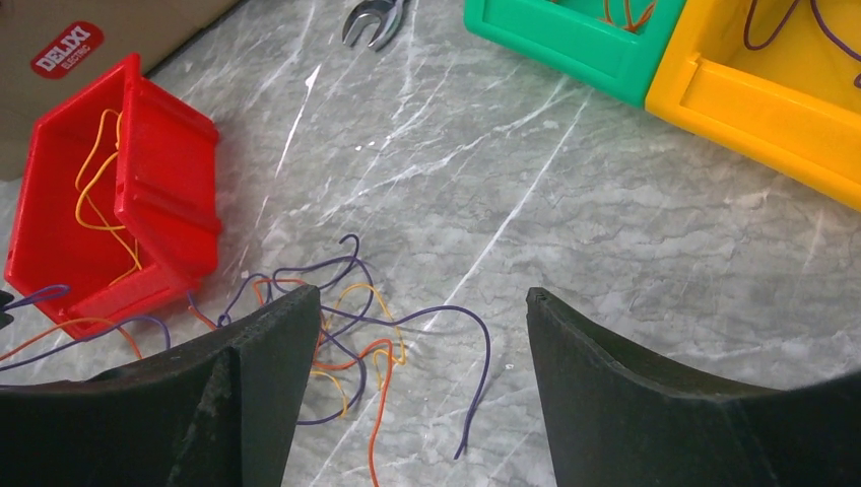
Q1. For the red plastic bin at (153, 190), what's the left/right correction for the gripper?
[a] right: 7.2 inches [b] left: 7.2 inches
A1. b

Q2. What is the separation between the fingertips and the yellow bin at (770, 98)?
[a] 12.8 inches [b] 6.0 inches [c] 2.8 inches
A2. b

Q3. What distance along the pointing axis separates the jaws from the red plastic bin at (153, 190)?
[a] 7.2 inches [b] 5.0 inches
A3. b

